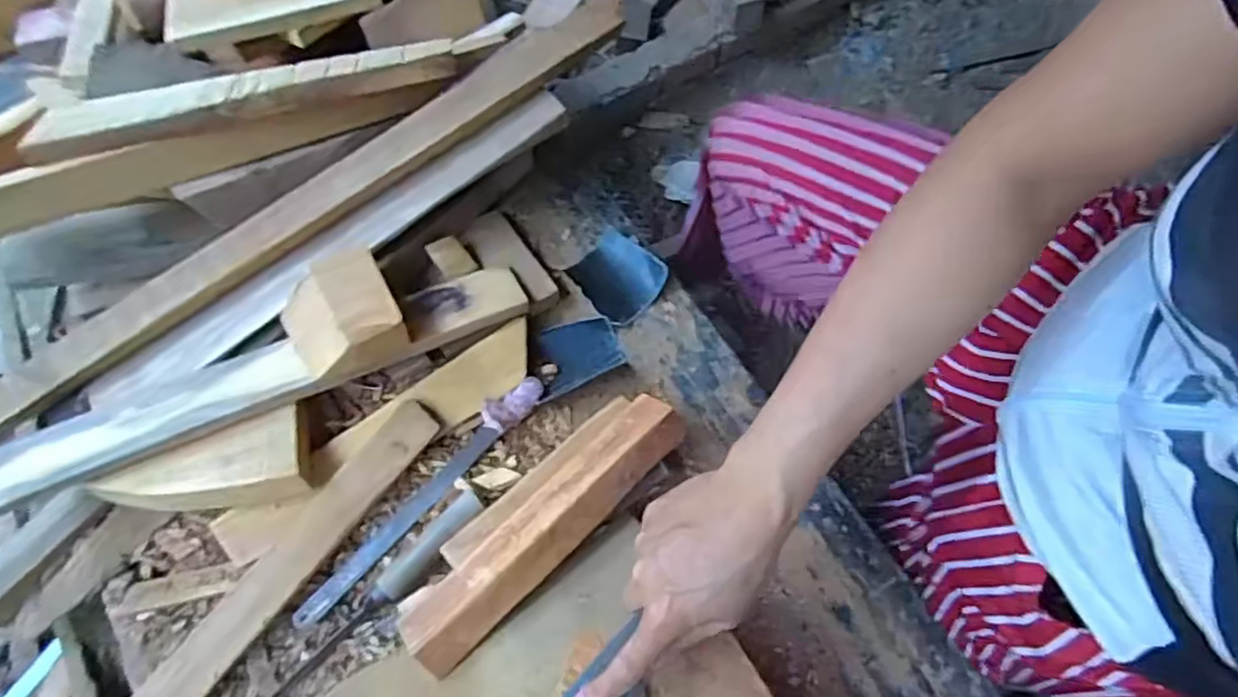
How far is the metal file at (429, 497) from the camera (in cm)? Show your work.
Edge pixels: (293, 619), (539, 378)
Real span ≈ 32.7 cm
Apparent span = √((539 − 293)² + (619 − 378)²) = 344 px
Focal length ≈ 670 px
Depth = focal length × real span ÷ apparent span = 670 × 32.7 ÷ 344 = 63.7 cm
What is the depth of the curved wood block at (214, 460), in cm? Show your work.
Edge pixels: (90, 491), (309, 413)
Real span ≈ 20.9 cm
Apparent span = √((309 − 90)² + (491 − 413)²) = 232 px
Depth = focal length × real span ÷ apparent span = 670 × 20.9 ÷ 232 = 60.4 cm
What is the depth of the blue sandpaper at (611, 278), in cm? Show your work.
Edge pixels: (598, 240), (655, 301)
Real span ≈ 9.5 cm
Apparent span = √((655 − 598)² + (301 − 240)²) = 83 px
Depth = focal length × real span ÷ apparent span = 670 × 9.5 ÷ 83 = 76.7 cm
